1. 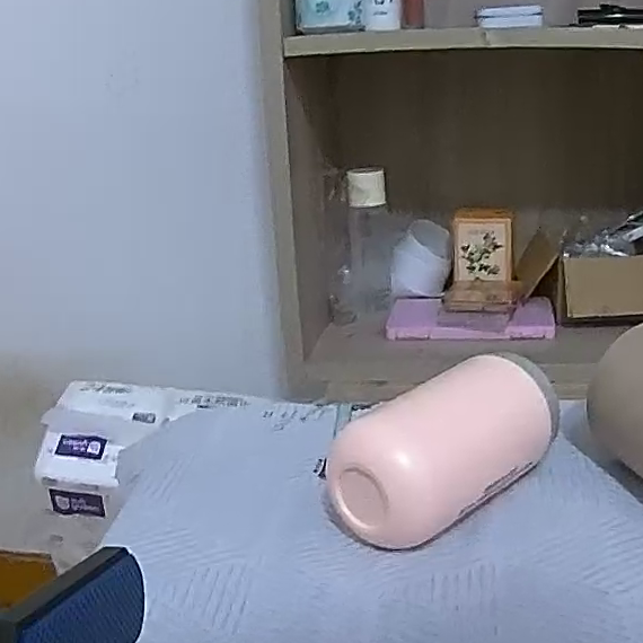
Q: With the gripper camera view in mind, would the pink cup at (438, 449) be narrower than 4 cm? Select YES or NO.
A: NO
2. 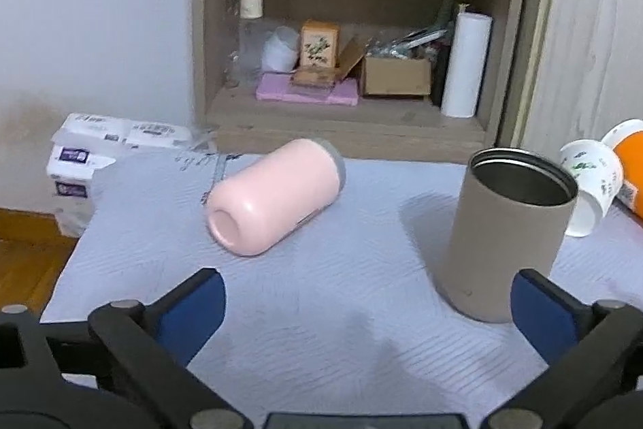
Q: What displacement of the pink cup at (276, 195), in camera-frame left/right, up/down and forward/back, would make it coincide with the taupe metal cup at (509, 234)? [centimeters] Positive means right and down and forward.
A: +15.1, +1.9, -7.0
